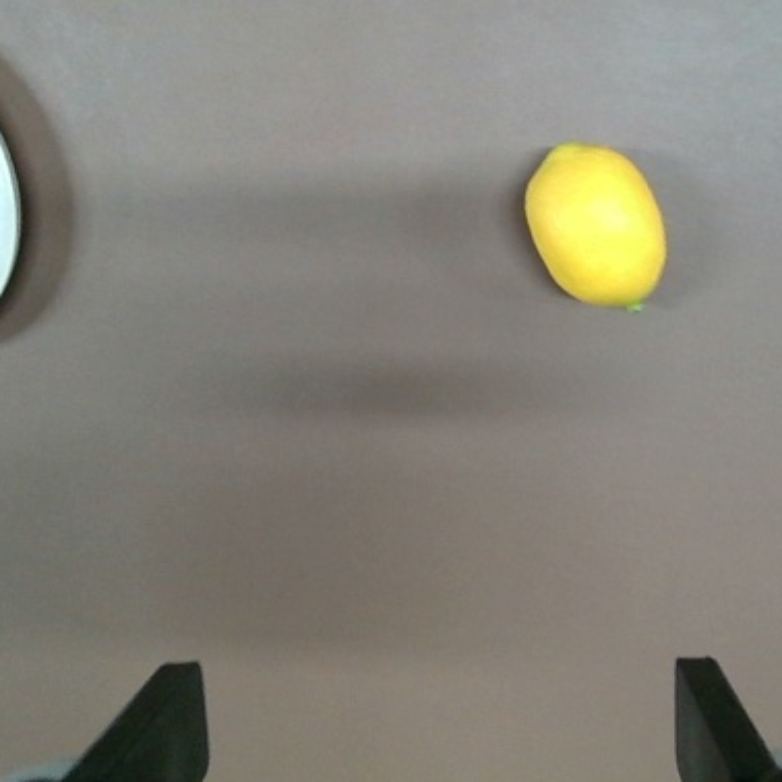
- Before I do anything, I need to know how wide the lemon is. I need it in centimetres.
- Approx. 6.2 centimeters
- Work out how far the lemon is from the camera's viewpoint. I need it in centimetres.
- Approx. 35.8 centimeters
